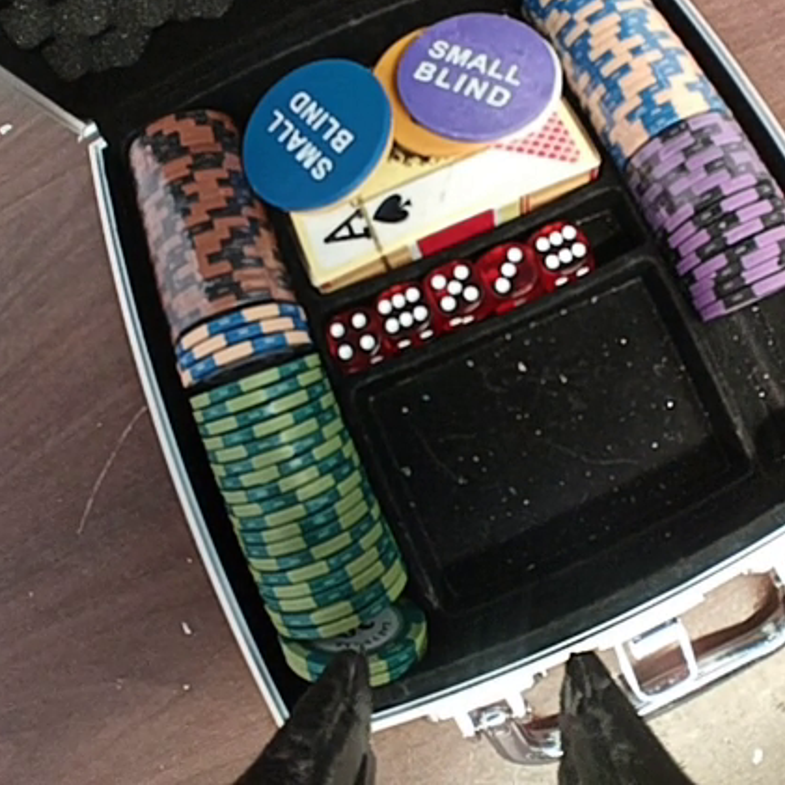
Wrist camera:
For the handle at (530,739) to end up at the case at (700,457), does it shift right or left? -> Right.
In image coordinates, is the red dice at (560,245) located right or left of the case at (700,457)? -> Left.
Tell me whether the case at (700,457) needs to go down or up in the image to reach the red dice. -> Up.
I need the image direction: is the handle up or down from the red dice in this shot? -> Down.
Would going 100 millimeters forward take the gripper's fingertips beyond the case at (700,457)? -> Yes.
